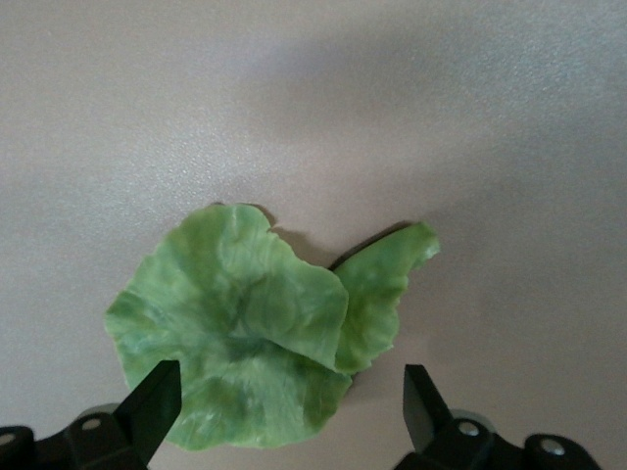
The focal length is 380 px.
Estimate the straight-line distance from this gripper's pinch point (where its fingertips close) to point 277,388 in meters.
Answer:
0.01

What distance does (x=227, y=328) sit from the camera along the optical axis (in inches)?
6.53

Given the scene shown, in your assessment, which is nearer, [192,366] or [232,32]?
[232,32]

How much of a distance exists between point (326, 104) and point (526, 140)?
0.08 metres

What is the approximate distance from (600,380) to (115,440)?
193 millimetres

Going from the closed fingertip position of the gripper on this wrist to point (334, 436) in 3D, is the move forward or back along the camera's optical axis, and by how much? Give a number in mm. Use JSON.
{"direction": "forward", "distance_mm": 19}

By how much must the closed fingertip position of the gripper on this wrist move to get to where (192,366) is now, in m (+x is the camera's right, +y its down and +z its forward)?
(-0.047, -0.004, 0.009)

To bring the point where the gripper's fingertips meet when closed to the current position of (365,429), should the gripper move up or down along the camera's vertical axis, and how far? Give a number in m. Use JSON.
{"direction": "down", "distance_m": 0.029}

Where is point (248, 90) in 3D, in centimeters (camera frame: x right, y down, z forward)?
(-2.6, -5.6, 14.2)

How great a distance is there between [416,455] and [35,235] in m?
0.17

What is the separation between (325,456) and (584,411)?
0.12m

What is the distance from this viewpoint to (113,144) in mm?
150

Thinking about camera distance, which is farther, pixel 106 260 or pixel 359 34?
pixel 106 260

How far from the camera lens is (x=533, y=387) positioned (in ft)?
0.56

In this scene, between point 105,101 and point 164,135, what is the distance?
0.083 ft

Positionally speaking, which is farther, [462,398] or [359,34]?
[462,398]

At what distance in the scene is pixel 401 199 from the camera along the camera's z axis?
151mm

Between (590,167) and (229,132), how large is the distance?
0.457 feet

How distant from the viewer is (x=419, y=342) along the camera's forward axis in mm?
167

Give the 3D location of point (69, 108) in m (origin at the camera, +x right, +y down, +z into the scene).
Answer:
(-0.096, -0.051, 0.147)

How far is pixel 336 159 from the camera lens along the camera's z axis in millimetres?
147

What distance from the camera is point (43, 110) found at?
0.15 m

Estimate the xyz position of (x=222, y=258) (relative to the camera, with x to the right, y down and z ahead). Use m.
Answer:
(-0.039, 0.008, 0.157)

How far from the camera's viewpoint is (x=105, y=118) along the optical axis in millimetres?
147

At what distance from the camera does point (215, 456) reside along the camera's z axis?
0.622ft
